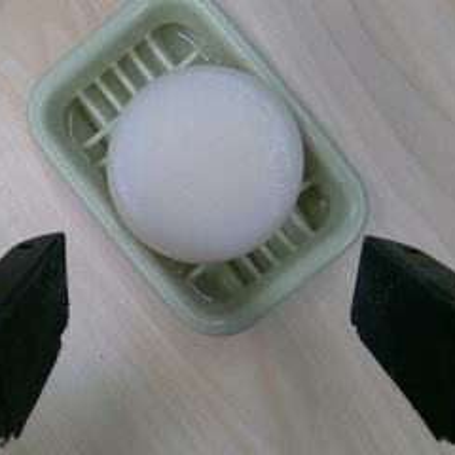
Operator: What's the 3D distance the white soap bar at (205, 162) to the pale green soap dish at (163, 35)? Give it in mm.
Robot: Looks like 74 mm.
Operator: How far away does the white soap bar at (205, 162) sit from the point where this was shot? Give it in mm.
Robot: It's about 129 mm away.
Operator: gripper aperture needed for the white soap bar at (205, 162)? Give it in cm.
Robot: Somewhere near 6.2 cm.
